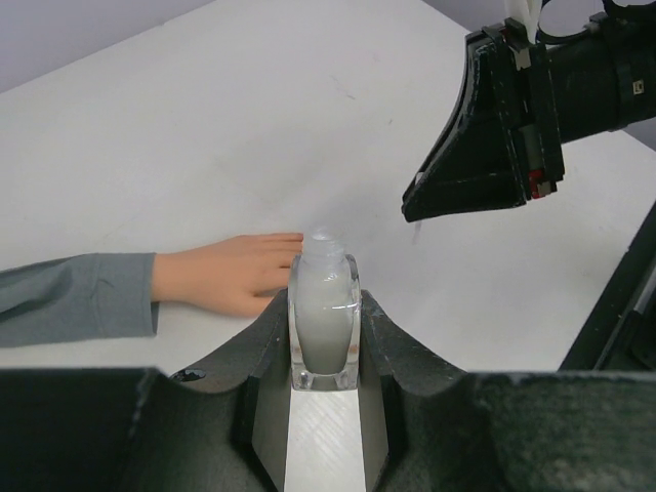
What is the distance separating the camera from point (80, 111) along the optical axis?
50.0cm

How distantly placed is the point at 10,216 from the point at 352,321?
0.47m

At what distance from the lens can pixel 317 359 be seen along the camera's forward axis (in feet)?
0.39

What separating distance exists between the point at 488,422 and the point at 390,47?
27.58 inches

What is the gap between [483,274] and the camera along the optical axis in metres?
0.47

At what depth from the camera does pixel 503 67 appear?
0.21 meters

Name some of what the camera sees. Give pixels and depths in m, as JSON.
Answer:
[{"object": "small whitish bottle", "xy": [325, 330], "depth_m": 0.116}, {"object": "grey sleeve", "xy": [72, 297], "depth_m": 0.343}]

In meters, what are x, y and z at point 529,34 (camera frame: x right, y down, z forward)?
(0.104, -0.114, 0.208)

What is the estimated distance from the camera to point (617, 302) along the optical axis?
48.0 cm

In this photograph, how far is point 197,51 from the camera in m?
0.58

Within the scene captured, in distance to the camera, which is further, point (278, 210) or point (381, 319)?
point (278, 210)

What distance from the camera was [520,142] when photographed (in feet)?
0.76

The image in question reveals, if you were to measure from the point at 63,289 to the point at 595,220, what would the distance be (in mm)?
616

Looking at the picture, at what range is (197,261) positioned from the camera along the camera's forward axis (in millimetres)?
382

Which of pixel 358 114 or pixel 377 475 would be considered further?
pixel 358 114

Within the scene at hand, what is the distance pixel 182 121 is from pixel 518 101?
423 millimetres

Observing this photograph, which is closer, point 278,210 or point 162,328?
point 162,328

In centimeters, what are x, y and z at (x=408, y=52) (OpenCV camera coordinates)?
(12.6, -32.0, 64.1)
